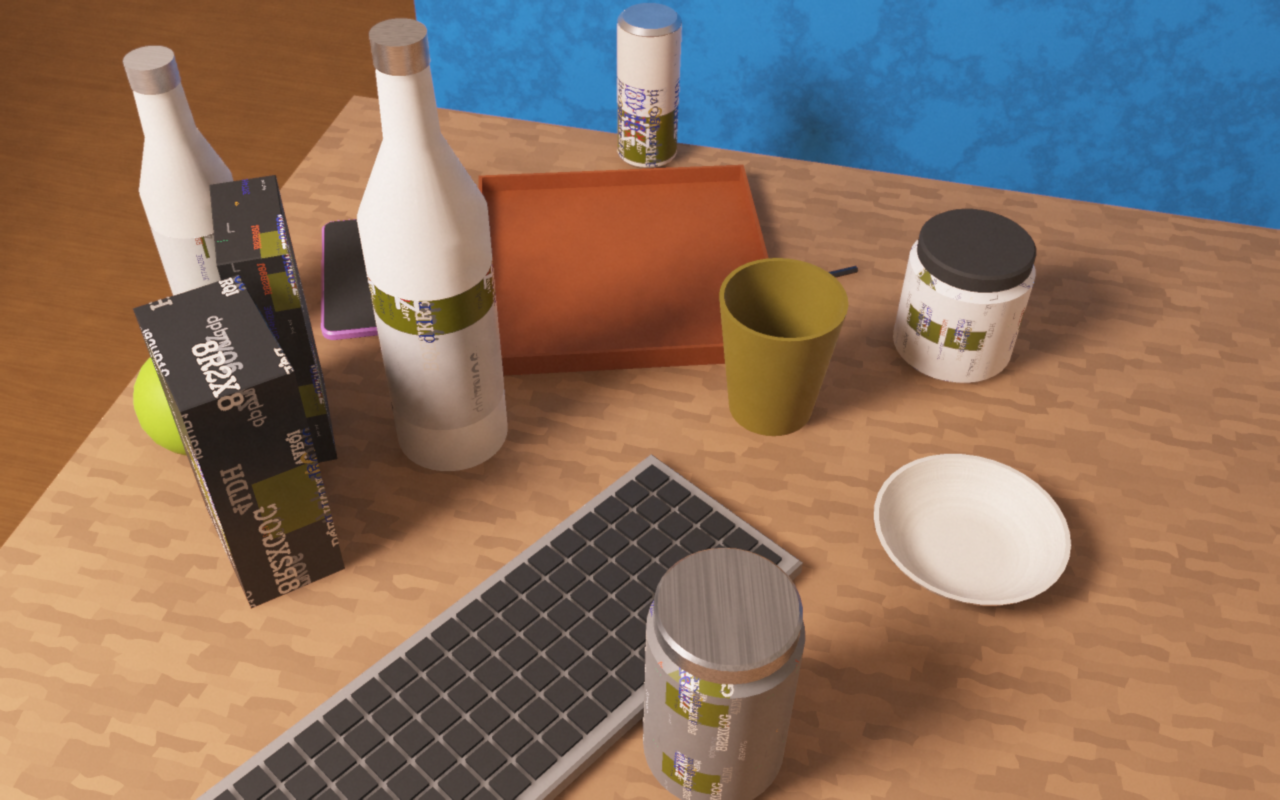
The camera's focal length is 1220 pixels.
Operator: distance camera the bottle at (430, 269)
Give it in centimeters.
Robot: Approx. 70.1 cm
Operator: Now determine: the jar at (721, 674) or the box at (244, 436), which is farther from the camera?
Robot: The box
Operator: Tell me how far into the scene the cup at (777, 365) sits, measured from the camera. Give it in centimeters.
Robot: Approx. 78.9 cm
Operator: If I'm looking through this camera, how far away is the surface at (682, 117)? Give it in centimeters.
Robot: Approx. 131.1 cm
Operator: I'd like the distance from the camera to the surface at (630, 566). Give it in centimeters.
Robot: Approx. 74.6 cm
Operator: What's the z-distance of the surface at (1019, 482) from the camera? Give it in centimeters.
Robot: Approx. 78.9 cm
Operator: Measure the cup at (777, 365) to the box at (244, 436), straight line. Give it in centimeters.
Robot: Approx. 33.3 cm
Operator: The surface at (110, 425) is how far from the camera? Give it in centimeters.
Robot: Approx. 84.9 cm
